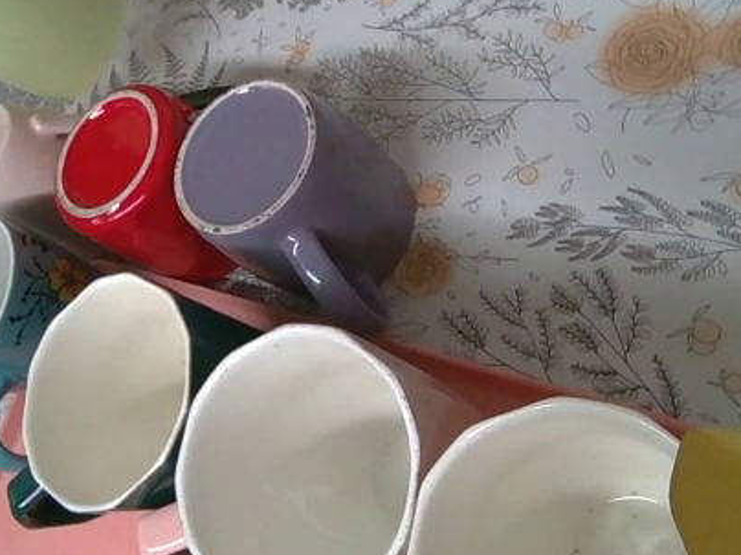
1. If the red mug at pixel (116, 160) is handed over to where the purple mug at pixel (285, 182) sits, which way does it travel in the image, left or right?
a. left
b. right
b
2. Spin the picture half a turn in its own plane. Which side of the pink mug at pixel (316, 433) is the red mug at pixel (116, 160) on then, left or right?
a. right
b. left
a
